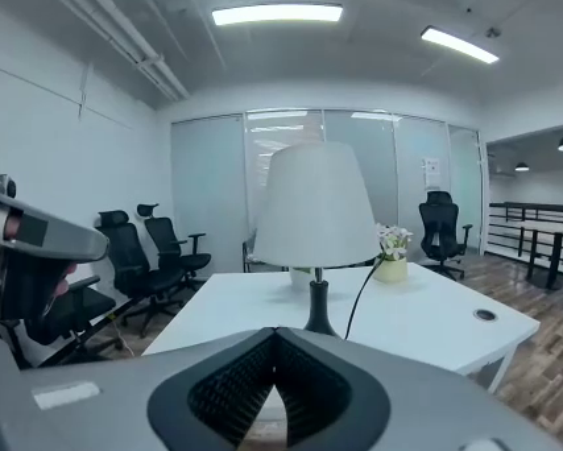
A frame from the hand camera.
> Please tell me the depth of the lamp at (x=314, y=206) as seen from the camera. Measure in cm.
Its depth is about 25.1 centimeters.
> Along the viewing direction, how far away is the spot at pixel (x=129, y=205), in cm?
That's 194.0 centimeters.
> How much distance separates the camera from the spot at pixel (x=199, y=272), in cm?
Somewhere near 266.0 centimeters.
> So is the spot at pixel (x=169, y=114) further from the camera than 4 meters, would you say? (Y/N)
N
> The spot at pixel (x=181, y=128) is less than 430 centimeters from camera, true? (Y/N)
Y
